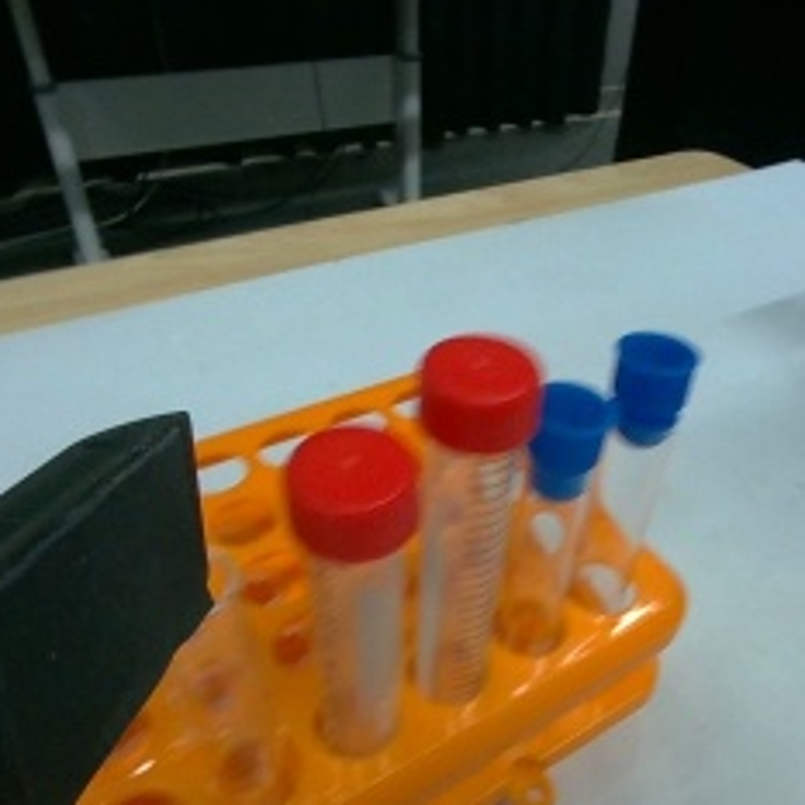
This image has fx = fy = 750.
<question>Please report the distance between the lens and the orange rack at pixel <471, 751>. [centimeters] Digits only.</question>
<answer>16.1</answer>
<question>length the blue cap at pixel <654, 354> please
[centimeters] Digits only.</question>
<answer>2.2</answer>
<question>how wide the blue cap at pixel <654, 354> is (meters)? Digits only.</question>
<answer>0.014</answer>
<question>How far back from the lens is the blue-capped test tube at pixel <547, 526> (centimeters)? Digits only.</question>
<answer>15.1</answer>
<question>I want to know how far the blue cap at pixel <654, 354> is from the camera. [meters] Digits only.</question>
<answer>0.147</answer>
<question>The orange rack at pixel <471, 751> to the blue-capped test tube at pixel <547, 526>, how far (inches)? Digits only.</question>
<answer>2.1</answer>
